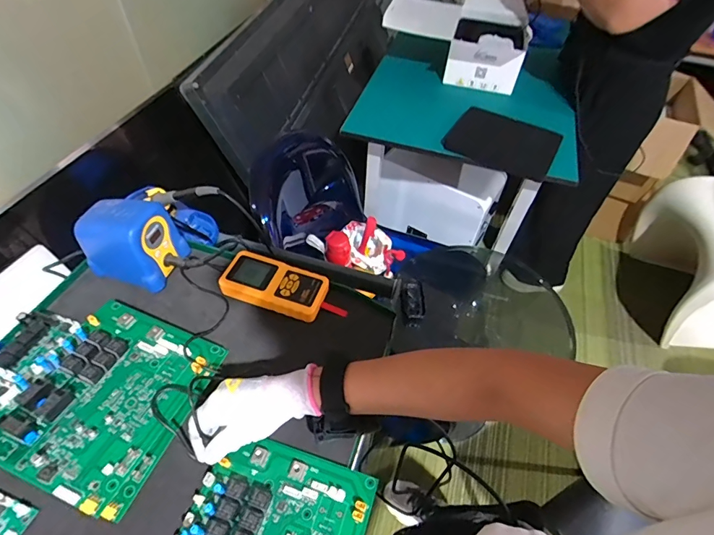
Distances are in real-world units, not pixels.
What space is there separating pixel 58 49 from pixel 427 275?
5.196 ft

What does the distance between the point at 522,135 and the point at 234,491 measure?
1049mm

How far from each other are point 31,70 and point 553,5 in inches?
73.20

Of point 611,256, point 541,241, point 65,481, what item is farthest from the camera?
point 611,256

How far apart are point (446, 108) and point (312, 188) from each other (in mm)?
458

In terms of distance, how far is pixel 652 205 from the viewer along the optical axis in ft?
4.559

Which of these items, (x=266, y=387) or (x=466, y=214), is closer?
(x=266, y=387)

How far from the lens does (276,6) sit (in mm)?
1216

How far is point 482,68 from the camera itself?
1.104m

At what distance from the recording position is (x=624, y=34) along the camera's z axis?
902 mm

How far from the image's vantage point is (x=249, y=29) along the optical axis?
113.5 centimetres

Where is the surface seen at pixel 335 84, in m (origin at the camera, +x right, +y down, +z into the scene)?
(-0.076, -0.652, 1.439)

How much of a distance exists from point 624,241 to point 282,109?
1.409 m

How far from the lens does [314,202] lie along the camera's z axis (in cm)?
116.5

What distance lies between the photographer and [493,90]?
1131 millimetres

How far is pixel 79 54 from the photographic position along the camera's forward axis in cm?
149.3

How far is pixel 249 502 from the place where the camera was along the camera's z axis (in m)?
0.404

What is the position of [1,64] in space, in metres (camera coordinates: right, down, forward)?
(-1.316, -0.750, 1.489)

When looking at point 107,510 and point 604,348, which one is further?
point 604,348

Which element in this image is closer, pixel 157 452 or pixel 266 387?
pixel 266 387

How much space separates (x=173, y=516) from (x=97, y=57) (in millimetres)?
1686

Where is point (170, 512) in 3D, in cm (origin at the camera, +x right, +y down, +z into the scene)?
(-18.9, 24.8, 40.7)

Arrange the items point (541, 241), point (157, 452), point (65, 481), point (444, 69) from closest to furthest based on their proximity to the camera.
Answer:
point (65, 481) → point (157, 452) → point (444, 69) → point (541, 241)
